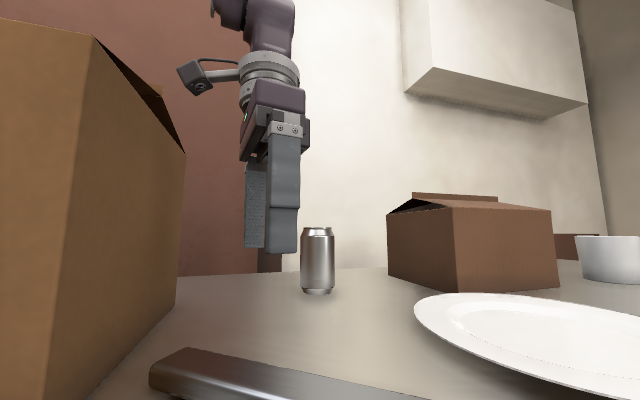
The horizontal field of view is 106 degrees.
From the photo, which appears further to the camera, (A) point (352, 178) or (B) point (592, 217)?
(B) point (592, 217)

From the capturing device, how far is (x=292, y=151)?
0.202 meters

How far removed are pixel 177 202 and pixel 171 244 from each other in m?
0.062

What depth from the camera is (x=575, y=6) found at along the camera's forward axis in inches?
74.65

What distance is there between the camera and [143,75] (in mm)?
797

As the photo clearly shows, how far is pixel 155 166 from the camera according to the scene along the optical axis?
0.266m

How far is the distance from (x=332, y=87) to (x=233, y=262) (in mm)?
913

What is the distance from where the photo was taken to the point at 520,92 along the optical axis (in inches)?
51.11

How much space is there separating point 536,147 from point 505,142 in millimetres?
271

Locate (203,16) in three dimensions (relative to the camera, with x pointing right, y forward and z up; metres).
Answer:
(-0.423, 0.880, 0.666)

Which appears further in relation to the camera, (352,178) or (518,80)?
(518,80)

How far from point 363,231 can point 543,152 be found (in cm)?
140.3

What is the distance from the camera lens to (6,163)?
0.134 metres

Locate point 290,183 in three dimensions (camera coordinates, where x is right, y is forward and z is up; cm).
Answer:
(-2.4, 19.7, 1.3)

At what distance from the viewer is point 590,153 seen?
5.655 ft

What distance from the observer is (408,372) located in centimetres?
19.4

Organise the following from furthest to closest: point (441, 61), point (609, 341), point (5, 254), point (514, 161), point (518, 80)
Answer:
point (514, 161) > point (518, 80) > point (441, 61) > point (609, 341) > point (5, 254)

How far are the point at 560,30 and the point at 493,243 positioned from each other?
181.1cm

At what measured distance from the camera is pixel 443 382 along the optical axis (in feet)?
0.593

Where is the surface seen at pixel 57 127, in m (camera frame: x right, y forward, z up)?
(-0.154, 0.142, 0.042)

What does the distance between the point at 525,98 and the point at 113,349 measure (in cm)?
188.5

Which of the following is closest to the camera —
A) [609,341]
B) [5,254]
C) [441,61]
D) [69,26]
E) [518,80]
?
[5,254]

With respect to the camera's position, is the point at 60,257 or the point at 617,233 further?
the point at 617,233
